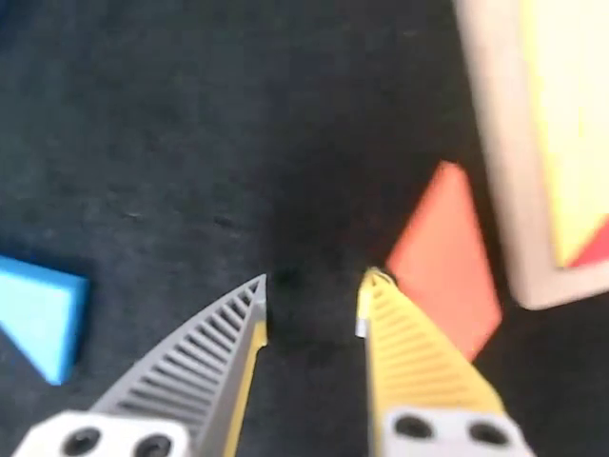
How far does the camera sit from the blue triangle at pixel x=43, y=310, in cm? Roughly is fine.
~12 centimetres
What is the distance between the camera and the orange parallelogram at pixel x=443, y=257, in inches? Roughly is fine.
~5 inches
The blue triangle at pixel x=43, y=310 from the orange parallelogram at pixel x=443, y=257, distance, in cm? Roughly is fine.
~11 centimetres
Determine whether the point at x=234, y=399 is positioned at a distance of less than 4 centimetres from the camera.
No
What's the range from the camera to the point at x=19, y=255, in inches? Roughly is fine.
~5 inches
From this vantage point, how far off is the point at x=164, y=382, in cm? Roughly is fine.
~9 centimetres
